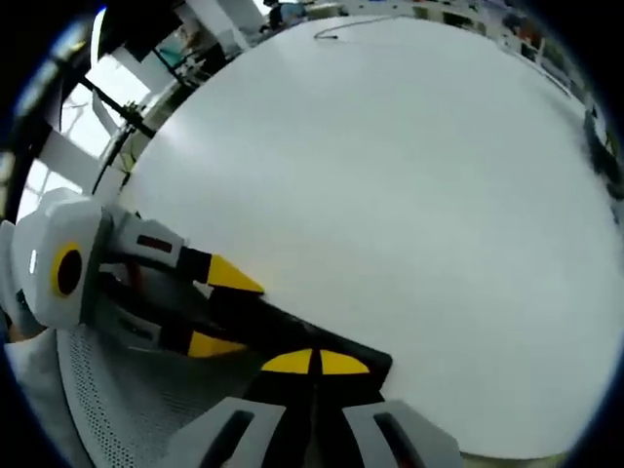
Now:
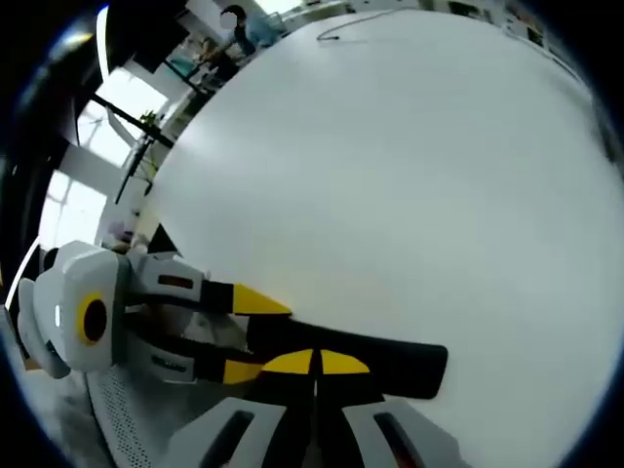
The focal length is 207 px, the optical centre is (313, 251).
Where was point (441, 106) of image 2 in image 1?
[444, 112]
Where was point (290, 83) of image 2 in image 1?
[286, 75]
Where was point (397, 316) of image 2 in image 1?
[413, 312]
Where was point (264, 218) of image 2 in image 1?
[262, 210]
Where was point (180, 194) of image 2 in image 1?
[162, 184]
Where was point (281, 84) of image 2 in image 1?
[277, 76]
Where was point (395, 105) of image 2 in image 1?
[400, 106]
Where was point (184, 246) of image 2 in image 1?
hidden
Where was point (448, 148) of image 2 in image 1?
[454, 152]
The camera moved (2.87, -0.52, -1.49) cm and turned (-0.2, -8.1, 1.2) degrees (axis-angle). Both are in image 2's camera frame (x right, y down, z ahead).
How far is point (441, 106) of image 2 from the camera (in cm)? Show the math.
Same point in image 1: (444, 112)
Lens distortion: too large to triangulate
Depth by eye ≈ 15.3 cm
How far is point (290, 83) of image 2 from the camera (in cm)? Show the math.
Same point in image 1: (286, 75)
Lens distortion: too large to triangulate
Depth by eye ≈ 30.0 cm
